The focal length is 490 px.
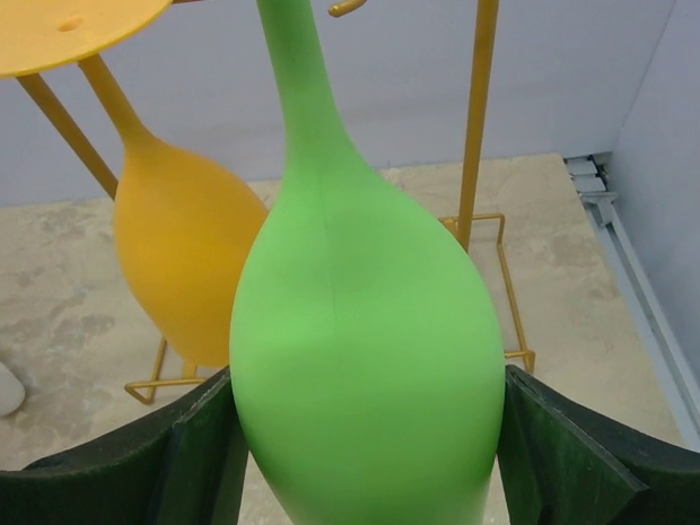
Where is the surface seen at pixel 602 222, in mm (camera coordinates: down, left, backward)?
(-44, -280, -526)

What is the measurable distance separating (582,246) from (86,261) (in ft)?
1.756

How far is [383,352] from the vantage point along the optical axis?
9.2cm

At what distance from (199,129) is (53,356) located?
273mm

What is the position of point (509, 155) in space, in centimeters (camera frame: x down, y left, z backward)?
(-13.0, -19.4, -58.4)

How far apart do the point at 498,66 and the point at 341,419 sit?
48.8 cm

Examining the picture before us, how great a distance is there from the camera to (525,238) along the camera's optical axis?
0.508 m

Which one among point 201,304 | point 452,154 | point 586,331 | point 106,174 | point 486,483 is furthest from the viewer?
point 452,154

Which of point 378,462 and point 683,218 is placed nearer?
point 378,462

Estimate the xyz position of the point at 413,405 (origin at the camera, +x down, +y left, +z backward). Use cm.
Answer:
(2.8, -1.2, -9.4)

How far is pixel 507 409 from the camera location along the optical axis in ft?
0.377

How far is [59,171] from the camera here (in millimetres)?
589

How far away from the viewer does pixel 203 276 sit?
0.721 ft

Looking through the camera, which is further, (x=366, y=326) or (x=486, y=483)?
(x=486, y=483)

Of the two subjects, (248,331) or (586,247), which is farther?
(586,247)

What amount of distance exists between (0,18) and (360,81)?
0.372 m

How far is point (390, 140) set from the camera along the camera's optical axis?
1.855 ft

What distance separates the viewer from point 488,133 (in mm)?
560

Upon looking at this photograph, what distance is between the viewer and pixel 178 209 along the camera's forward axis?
20.9cm

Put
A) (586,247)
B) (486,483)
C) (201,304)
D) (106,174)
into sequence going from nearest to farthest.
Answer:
1. (486,483)
2. (201,304)
3. (106,174)
4. (586,247)

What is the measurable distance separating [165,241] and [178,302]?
3.0 centimetres

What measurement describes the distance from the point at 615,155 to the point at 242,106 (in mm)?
438

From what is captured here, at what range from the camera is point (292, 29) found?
0.079 meters
